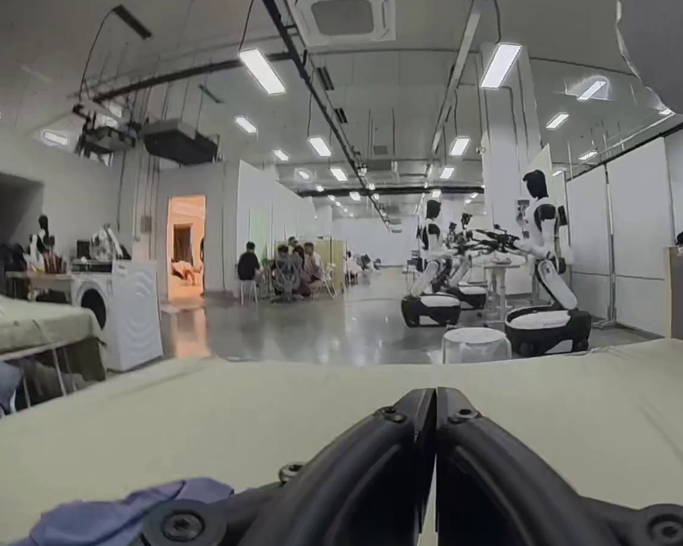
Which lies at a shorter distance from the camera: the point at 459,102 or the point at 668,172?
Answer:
The point at 668,172.
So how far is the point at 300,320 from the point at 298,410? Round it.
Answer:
4.5 metres.
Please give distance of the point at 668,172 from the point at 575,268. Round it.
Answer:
2.1 metres.
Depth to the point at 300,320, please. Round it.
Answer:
5.2 metres.
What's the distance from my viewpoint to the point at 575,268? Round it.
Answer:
3.6 metres.
